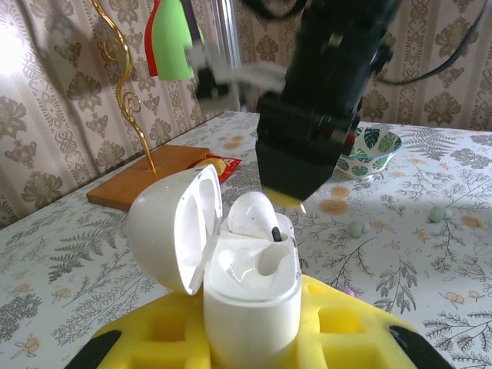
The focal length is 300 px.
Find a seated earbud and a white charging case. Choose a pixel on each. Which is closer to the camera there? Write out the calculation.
Seated earbud: at (248, 216), depth ≈ 7.7 cm
White charging case: at (250, 295), depth ≈ 5.4 cm
Comparison: 5.4 < 7.7
Closer: white charging case
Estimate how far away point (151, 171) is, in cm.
55.6
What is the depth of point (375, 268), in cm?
31.6
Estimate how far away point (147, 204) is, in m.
0.063
